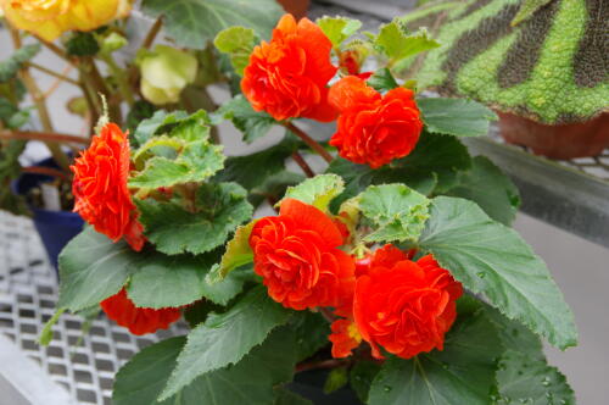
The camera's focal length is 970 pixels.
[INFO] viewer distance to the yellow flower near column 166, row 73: 88.6 centimetres.
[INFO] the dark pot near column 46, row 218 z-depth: 94.9 centimetres.
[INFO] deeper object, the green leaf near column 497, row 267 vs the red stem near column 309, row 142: The red stem.
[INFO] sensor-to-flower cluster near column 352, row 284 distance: 58.3 centimetres.
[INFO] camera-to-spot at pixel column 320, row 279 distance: 57.4 centimetres.
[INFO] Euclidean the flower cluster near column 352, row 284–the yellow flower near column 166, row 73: 37.9 centimetres.
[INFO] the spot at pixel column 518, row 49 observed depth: 68.0 centimetres.
